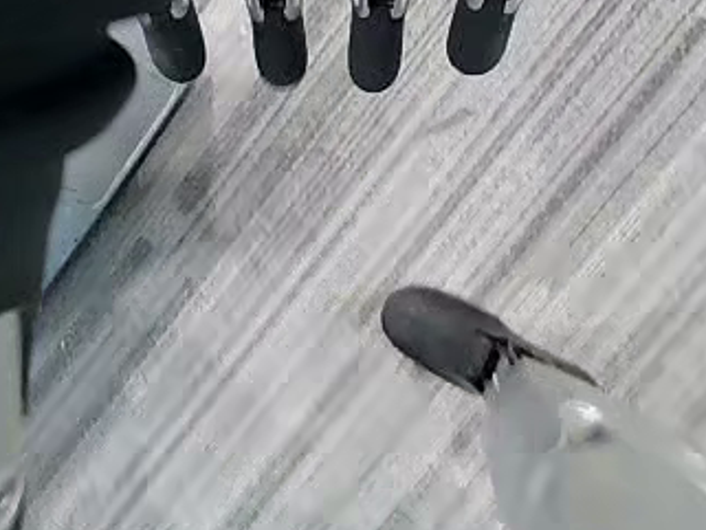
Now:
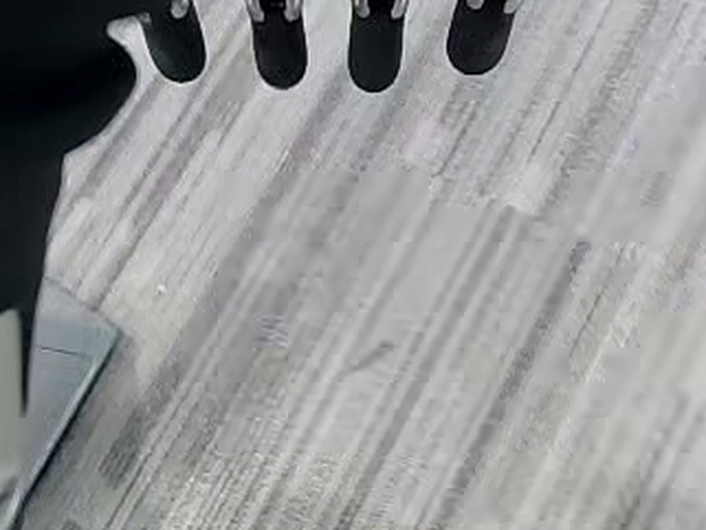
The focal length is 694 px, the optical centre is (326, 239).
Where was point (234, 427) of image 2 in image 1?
[302, 174]
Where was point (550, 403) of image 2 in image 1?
[628, 185]
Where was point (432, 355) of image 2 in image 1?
[514, 124]
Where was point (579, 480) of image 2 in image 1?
[640, 261]
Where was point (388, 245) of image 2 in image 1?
hidden
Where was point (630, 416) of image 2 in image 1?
out of view
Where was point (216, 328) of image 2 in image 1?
hidden
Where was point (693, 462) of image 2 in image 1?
out of view
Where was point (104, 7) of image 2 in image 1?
on the gripper
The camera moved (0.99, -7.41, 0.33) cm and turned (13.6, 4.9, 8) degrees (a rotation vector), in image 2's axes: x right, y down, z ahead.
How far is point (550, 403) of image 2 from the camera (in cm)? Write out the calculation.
Same point in image 1: (628, 185)
Lens distortion: small
Without the rotation = (628, 185) rotated by (-13.6, -4.9, -8) degrees = (562, 313)
Shift in y = 313 - 403 = -90 px
Pixels from centre = 313 - 239 = 74 px
Depth = (focal length * move down - pixels from centre * move ahead) / shift = (694 * (-7.41) - 74 * 0.33) / (-90) = (-5142.54 - 24.42) / (-90) = -5166.96 / (-90) = 57.4 cm
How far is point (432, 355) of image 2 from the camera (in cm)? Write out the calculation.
Same point in image 1: (514, 124)
Lens distortion: small
Without the rotation = (514, 124) rotated by (-13.6, -4.9, -8) degrees = (443, 270)
Shift in y = 270 - 355 = -85 px
Pixels from centre = 270 - 239 = 31 px
Depth = (focal length * move down - pixels from centre * move ahead) / shift = (694 * (-7.41) - 31 * 0.33) / (-85) = (-5142.54 - 10.23) / (-85) = -5152.77 / (-85) = 60.6 cm
